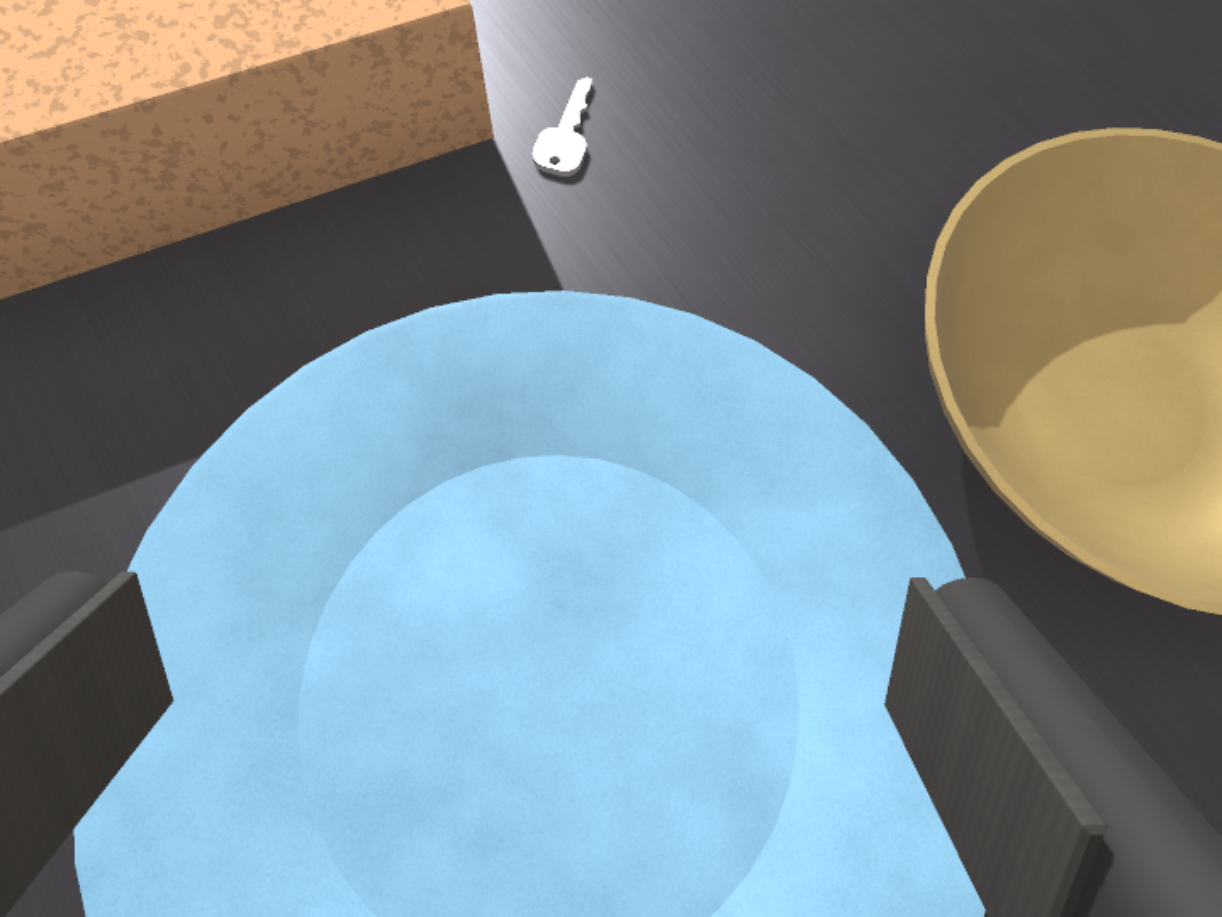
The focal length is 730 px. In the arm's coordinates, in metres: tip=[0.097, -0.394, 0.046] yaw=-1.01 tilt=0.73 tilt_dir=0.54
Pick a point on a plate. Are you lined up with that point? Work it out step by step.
Plate: at (532, 639)
Going straight down, the gripper lands at: (561, 673)
Error right in the picture ≈ -0.009 m
Error up in the picture ≈ 0.010 m
Picture right, in the arm's axes = (cos(yaw), sin(yaw)) = (cos(-1.01), sin(-1.01)) = (0.532, -0.847)
Picture up, in the arm's axes = (-sin(yaw), cos(yaw)) = (0.847, 0.532)
Move = error right · picture right + error up · picture up = -0.009 · (0.532, -0.847) + 0.010 · (0.847, 0.532) = (0.004, 0.013) m
Goal = tip + move = (0.097, -0.394) + (0.004, 0.013) = (0.101, -0.381) m
Length of the move = √(0.004² + 0.013²) = 0.014 m
Lined up (within 0.02 m)? 0.014 < 0.02, so yes
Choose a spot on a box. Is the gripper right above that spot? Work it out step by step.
Box: at (213, 114)
Going straight down, the gripper lands at: (561, 673)
Error right in the picture ≈ -0.111 m
Error up in the picture ≈ 0.164 m
Picture right, in the arm's axes = (cos(yaw), sin(yaw)) = (cos(-1.01), sin(-1.01)) = (0.532, -0.847)
Picture up, in the arm's axes = (-sin(yaw), cos(yaw)) = (0.847, 0.532)
Move = error right · picture right + error up · picture up = -0.111 · (0.532, -0.847) + 0.164 · (0.847, 0.532) = (0.080, 0.181) m
Goal = tip + move = (0.097, -0.394) + (0.080, 0.181) = (0.177, -0.213) m
Length of the move = √(0.080² + 0.181²) = 0.198 m
Lined up (within 0.02 m)? 0.198 ≥ 0.02, so no
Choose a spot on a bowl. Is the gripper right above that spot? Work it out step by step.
Bowl: at (1093, 350)
Going straight down, the gripper lands at: (561, 673)
Error right in the picture ≈ 0.186 m
Error up in the picture ≈ 0.111 m
Picture right, in the arm's axes = (cos(yaw), sin(yaw)) = (cos(-1.01), sin(-1.01)) = (0.532, -0.847)
Picture up, in the arm's axes = (-sin(yaw), cos(yaw)) = (0.847, 0.532)
Move = error right · picture right + error up · picture up = 0.186 · (0.532, -0.847) + 0.111 · (0.847, 0.532) = (0.193, -0.098) m
Goal = tip + move = (0.097, -0.394) + (0.193, -0.098) = (0.290, -0.492) m
Length of the move = √(0.193² + (-0.098)²) = 0.216 m
Lined up (within 0.02 m)? 0.216 ≥ 0.02, so no
